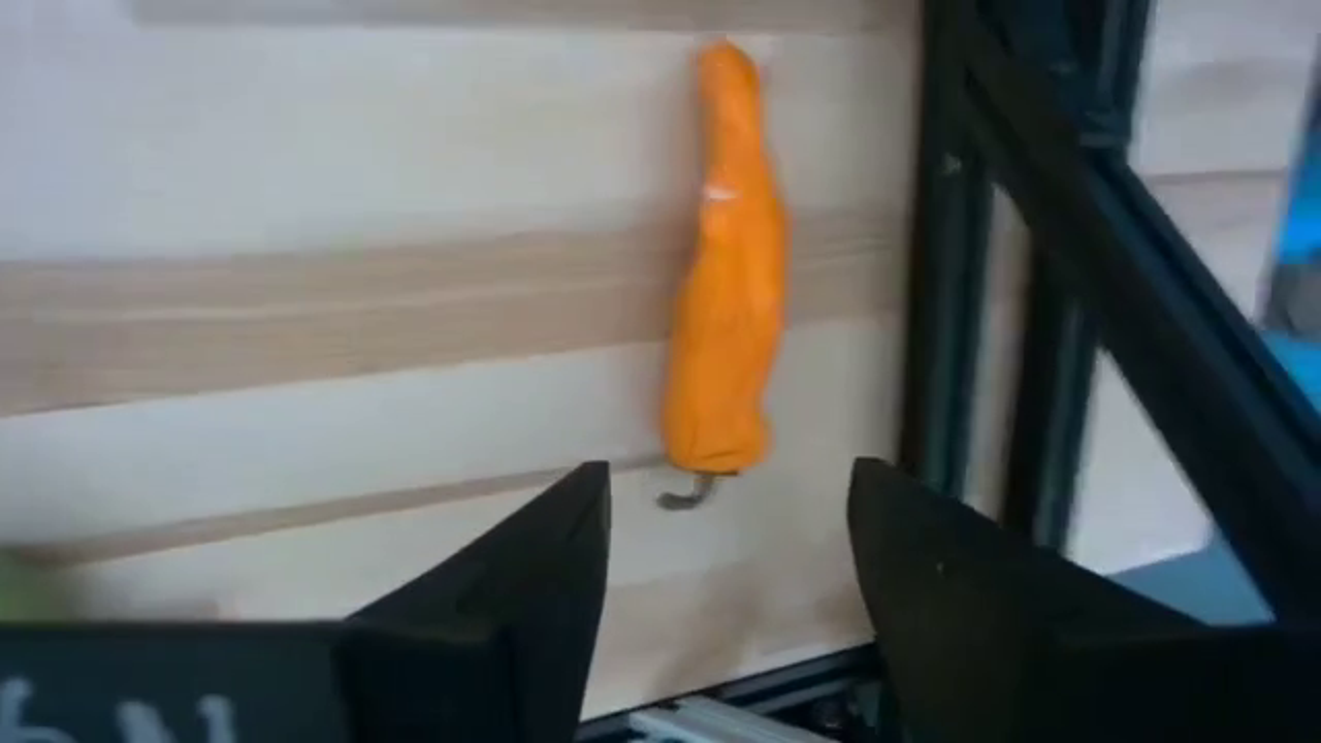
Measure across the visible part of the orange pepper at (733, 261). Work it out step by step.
Physical size ≈ 14.1 cm
Edges: (711, 492), (753, 63)
Size in the image = √((753 − 711)² + (492 − 63)²) = 431 px
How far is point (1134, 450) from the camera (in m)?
0.300
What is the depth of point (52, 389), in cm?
16.7
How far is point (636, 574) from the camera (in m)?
0.242
